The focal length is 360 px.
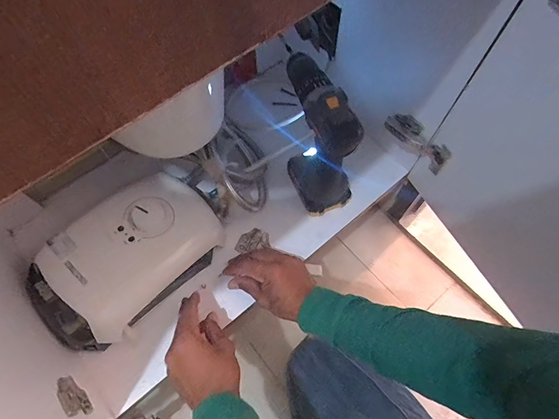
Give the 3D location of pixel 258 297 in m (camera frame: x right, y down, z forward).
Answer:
(-0.031, 0.129, 0.521)

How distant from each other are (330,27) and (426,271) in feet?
1.75

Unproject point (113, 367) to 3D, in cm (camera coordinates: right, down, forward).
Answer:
(-24.3, 23.2, 52.2)

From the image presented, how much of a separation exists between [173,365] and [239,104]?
0.50m

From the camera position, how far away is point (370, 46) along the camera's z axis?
57.0 cm

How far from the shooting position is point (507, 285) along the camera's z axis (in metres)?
0.54

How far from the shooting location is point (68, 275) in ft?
1.55

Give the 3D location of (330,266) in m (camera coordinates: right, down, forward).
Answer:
(0.113, 0.127, 0.790)

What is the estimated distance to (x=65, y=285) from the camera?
466 millimetres

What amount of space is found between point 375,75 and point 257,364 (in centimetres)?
58.4

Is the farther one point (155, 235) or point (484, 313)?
point (484, 313)

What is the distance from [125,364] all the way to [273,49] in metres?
0.60

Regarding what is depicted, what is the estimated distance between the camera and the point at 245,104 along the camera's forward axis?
0.71m

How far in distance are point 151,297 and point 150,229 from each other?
9.7 centimetres

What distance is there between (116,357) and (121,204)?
227 mm

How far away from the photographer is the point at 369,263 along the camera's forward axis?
31.41 inches

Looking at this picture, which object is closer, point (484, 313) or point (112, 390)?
point (112, 390)

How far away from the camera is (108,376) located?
51.5 centimetres

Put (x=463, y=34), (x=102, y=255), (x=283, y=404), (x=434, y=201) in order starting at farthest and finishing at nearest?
1. (x=283, y=404)
2. (x=434, y=201)
3. (x=102, y=255)
4. (x=463, y=34)

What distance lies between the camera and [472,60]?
44.4 centimetres

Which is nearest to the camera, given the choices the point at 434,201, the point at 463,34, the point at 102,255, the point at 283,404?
the point at 463,34

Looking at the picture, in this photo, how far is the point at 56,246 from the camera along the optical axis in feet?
1.60

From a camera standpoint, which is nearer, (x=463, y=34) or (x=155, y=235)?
(x=463, y=34)
